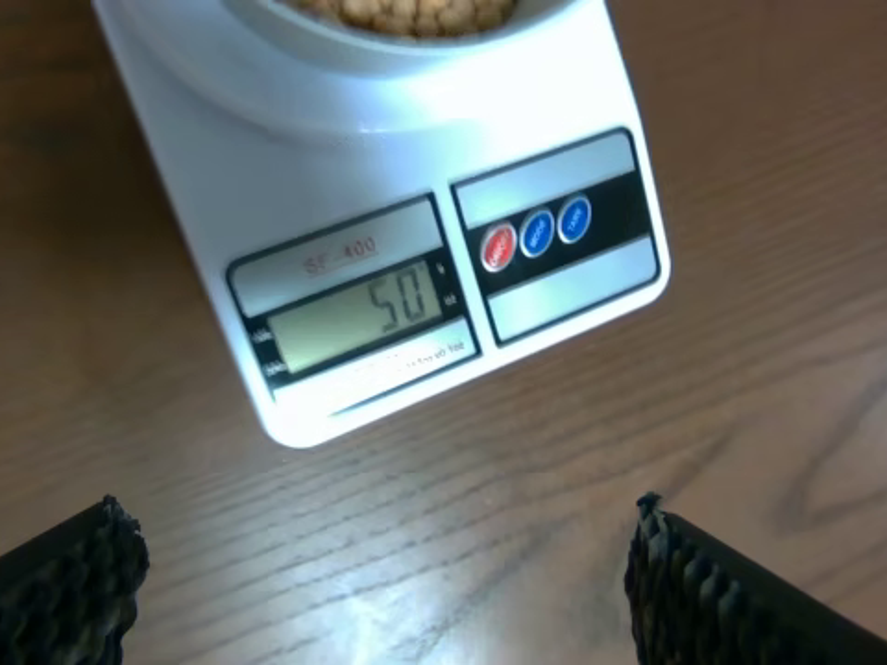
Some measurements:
(1) How far does the display extend at its longest, in centimetres? Just the number.
Solution: 5.2
(2) Can you estimate how wide the display actually is, in centimetres? Just the number.
Solution: 1.8
(3) Along the viewing direction, how far away is the scale, in centimetres? Just the number.
Solution: 18.5
